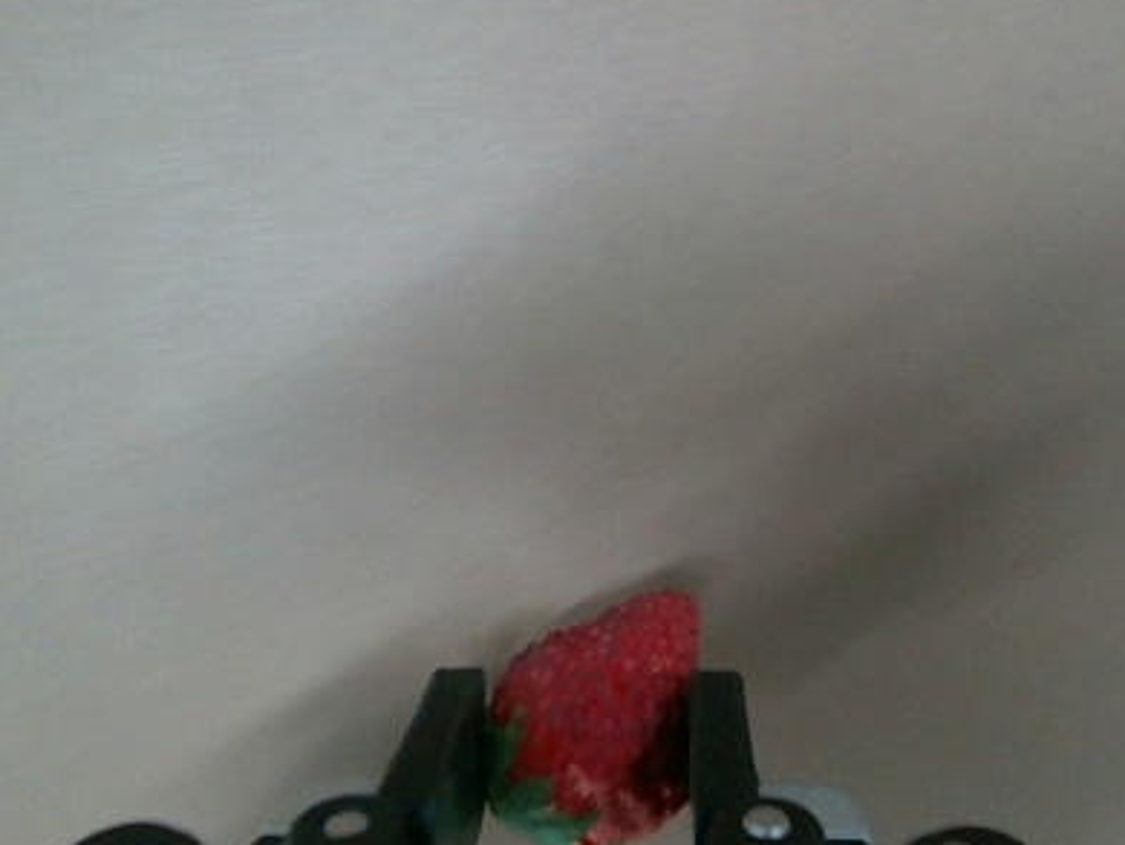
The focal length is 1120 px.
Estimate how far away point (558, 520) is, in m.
0.176
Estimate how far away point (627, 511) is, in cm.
17.6
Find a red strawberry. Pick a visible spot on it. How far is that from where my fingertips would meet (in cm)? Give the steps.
Where the fingertips would meet: at (582, 737), depth ≈ 16.4 cm
Red strawberry: at (589, 708), depth ≈ 14.8 cm
Forward = object depth - fingertip depth = 14.8 - 16.4 = -1.6 cm
Right of the fingertips ≈ 0.2 cm
Down from the fingertips ≈ -1.0 cm
Distance = √(forward² + right² + down²) = √((-1.6)² + 0.2² + (-1.0)²) = 1.9 cm
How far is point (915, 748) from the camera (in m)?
0.182
